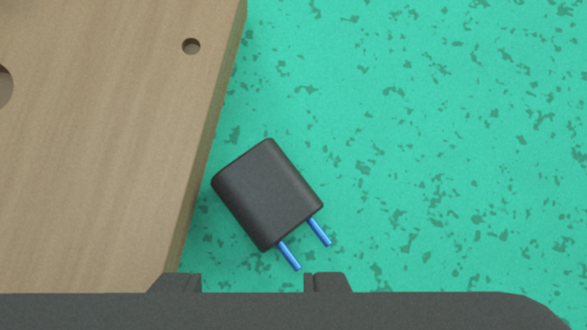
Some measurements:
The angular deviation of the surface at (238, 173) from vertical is 90°.
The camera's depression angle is 76°.
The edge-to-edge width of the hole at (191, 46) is 0.9 cm.
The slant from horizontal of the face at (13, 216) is 0°.
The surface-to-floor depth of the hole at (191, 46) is 0.6 cm.
